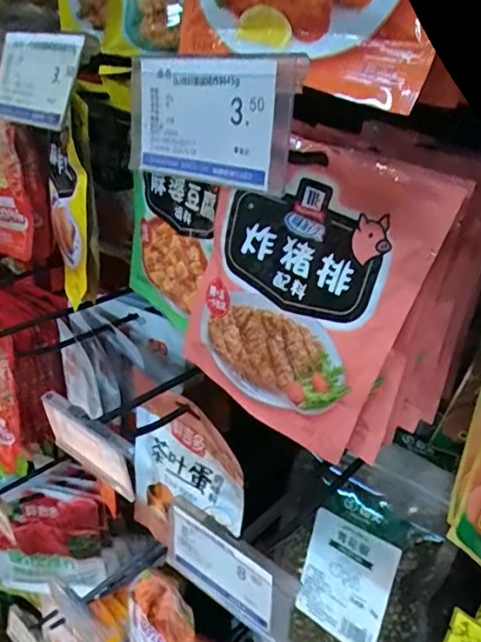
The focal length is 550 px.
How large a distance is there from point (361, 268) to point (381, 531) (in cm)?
24.2

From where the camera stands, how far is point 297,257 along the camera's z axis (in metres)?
0.279

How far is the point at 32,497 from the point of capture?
1.972 feet

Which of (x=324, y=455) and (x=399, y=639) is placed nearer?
(x=324, y=455)

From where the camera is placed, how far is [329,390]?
288 mm

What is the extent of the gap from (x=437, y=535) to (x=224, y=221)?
0.882 feet

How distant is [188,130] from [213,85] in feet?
0.063

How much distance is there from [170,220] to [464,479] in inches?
9.80

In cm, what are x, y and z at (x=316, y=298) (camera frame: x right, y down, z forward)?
(3.8, -1.1, 27.6)

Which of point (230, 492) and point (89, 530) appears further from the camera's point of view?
point (89, 530)

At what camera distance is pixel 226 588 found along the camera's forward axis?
0.279 meters

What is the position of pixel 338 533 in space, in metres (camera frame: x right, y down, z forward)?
(0.076, 0.165, 0.431)

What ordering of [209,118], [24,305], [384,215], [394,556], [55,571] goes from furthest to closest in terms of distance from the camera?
[55,571], [24,305], [394,556], [384,215], [209,118]

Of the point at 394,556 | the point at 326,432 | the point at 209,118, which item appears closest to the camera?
the point at 209,118

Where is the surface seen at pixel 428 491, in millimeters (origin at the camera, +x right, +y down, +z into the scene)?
(134, 121, 396)

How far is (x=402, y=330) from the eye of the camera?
0.853 ft

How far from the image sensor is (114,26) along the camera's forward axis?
0.328m

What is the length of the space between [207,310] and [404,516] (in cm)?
21.8

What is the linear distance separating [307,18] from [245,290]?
13.6 cm

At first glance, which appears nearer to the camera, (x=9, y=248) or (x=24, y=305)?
(x=9, y=248)

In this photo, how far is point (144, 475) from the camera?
0.502m

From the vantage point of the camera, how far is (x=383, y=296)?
254mm

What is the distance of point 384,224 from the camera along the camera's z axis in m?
0.246
